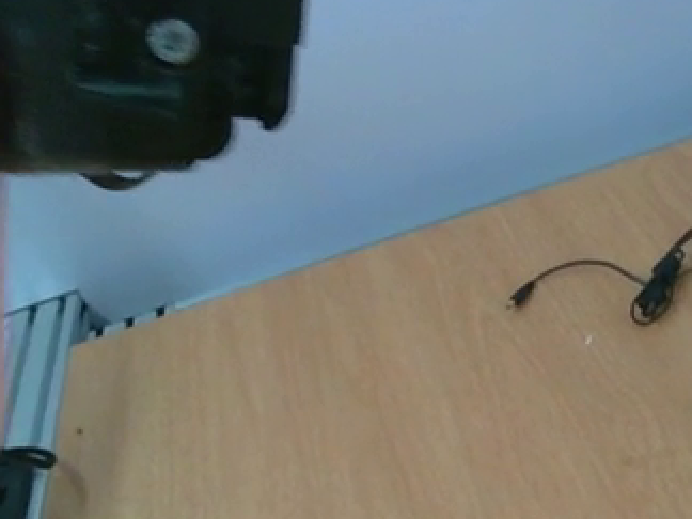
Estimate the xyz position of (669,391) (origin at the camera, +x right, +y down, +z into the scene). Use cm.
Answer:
(19.7, 8.1, 50.0)

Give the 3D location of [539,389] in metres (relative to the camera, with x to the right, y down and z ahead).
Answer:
(0.125, 0.084, 0.533)

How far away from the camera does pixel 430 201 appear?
80.8cm

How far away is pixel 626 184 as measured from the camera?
69.4cm

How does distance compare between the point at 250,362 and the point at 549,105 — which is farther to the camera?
the point at 549,105

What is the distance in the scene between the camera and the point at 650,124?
79.9 centimetres

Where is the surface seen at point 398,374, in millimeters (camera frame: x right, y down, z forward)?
(37, 81, 585)

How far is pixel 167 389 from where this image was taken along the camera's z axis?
0.647 meters

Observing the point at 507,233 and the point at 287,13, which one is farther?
the point at 507,233

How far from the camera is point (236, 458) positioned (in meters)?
0.562

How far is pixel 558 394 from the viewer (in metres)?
0.525

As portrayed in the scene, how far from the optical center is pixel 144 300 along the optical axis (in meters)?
0.821

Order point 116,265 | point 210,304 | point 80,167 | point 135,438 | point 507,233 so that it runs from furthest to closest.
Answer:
1. point 116,265
2. point 210,304
3. point 507,233
4. point 135,438
5. point 80,167

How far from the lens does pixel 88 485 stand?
0.582 metres

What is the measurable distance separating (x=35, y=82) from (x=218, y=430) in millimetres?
530

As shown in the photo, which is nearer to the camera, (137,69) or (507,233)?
(137,69)

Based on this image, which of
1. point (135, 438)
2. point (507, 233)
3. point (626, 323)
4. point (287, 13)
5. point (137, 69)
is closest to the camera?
point (137, 69)

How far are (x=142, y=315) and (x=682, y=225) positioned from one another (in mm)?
501

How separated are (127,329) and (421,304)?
10.50 inches

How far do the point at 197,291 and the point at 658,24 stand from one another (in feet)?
1.600

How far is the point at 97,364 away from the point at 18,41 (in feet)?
2.161

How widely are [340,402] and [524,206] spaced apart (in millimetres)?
248

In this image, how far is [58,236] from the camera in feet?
2.542
